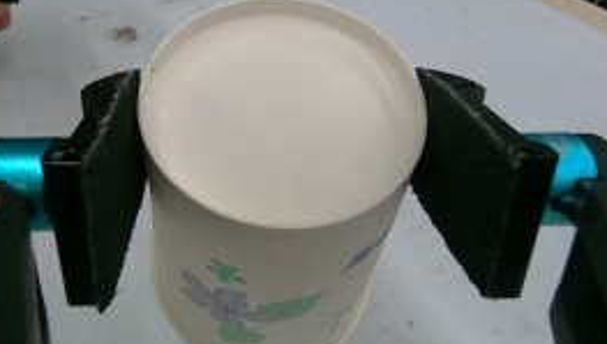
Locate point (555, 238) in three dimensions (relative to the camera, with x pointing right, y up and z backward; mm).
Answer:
(130, -34, -284)

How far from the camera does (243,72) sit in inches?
3.95

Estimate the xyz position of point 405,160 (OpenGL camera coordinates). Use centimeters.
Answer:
(1.8, 0.2, -9.5)

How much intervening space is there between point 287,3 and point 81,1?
1.358ft

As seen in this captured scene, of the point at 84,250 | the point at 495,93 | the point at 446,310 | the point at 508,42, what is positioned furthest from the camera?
the point at 508,42

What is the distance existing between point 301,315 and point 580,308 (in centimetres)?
5.2

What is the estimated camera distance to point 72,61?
376 mm

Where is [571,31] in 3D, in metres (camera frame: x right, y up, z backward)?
(0.216, 0.116, -0.431)

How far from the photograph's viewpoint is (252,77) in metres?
0.100

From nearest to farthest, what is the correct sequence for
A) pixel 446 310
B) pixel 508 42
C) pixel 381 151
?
pixel 381 151 → pixel 446 310 → pixel 508 42

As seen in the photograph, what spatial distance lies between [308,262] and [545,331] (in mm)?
196

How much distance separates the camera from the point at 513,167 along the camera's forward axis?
7.9cm

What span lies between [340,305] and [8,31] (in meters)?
0.420

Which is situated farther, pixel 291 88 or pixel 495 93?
pixel 495 93

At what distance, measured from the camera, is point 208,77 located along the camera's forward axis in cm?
9.9

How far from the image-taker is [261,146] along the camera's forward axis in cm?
9.2

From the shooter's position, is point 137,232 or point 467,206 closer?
point 467,206

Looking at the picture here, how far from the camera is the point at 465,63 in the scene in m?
0.394

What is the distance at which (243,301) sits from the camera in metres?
0.104

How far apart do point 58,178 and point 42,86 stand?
330 millimetres

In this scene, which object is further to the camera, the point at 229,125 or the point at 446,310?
the point at 446,310

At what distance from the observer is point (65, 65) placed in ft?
1.215
